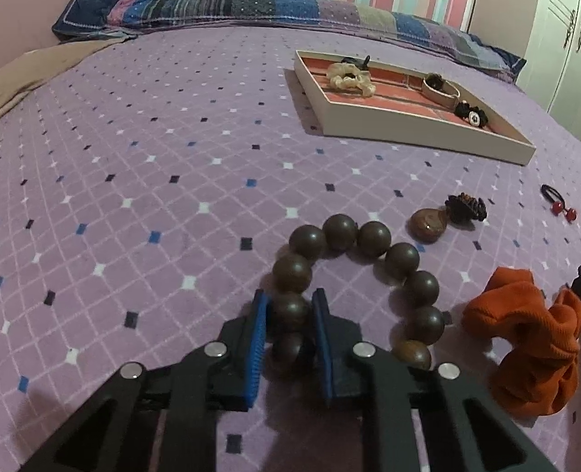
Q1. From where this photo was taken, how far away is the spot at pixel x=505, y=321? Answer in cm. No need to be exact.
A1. 9 cm

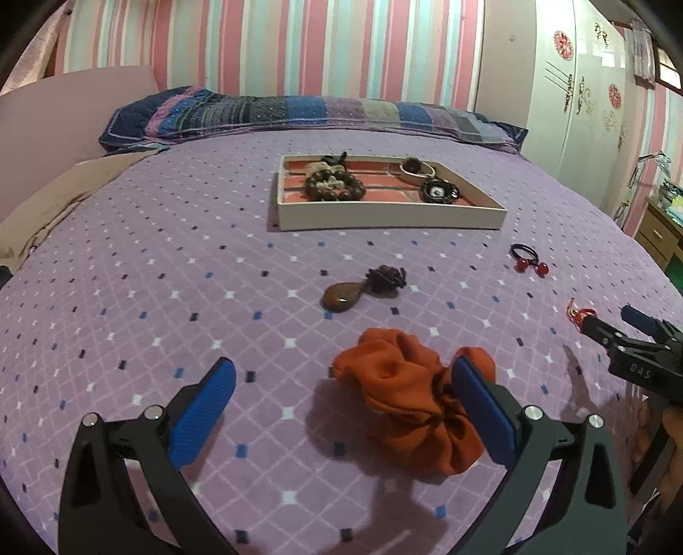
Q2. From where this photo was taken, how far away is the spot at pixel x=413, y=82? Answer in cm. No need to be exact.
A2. 137 cm

